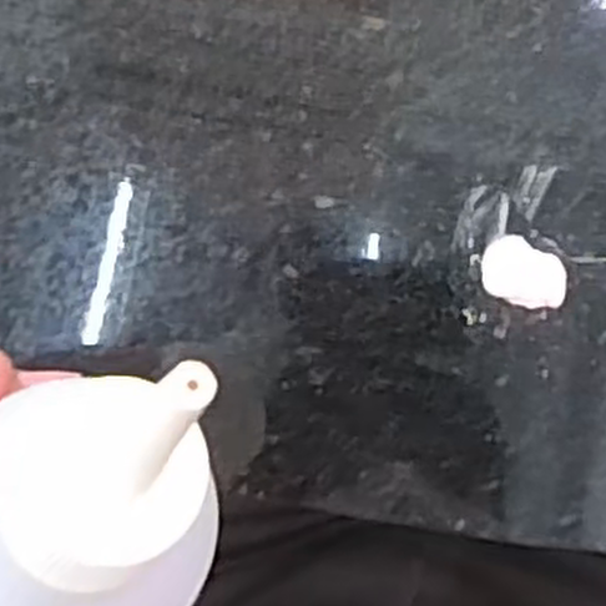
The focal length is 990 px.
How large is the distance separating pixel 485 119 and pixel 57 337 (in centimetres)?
12.0

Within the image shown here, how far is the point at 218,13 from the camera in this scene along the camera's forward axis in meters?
0.25

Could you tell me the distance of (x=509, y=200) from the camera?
0.817 feet

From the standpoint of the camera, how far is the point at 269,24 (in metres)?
0.25

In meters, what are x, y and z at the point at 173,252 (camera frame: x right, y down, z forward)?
(-0.032, -0.013, 0.252)

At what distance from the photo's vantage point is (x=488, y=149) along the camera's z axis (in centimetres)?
24.9

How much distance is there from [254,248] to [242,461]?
5.2 cm

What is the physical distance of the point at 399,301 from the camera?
25.0cm

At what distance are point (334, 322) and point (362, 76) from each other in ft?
0.21

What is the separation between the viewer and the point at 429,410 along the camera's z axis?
249 millimetres

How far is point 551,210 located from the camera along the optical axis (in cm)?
24.9

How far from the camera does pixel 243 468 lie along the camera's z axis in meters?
0.25

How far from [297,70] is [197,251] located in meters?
0.05

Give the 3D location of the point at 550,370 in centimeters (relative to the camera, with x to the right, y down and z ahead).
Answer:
(6.2, 1.7, 24.9)

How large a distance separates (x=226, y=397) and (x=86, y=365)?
35 millimetres

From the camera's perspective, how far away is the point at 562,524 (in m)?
0.25

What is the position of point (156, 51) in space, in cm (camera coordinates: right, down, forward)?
(-3.8, -6.4, 25.1)
